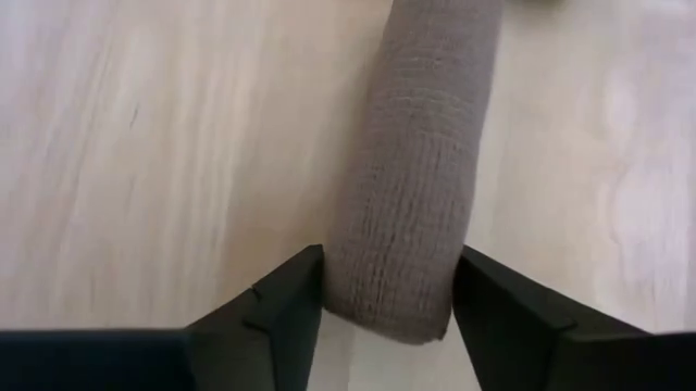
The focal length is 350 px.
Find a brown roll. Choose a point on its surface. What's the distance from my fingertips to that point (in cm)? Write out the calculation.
Where the fingertips would meet: pixel (384, 259), depth ≈ 10.9 cm
Brown roll: pixel (408, 173), depth ≈ 9.2 cm
Ahead = object depth − fingertip depth = 9.2 − 10.9 = -1.7 cm
Right of the fingertips ≈ 0.5 cm
Down from the fingertips ≈ -2.5 cm
Straight-line distance = √(ahead² + right² + down²) = √((-1.7)² + 0.5² + (-2.5)²) = 3.1 cm
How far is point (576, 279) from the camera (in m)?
0.142
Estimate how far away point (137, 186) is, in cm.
11.1
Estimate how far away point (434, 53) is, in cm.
9.8
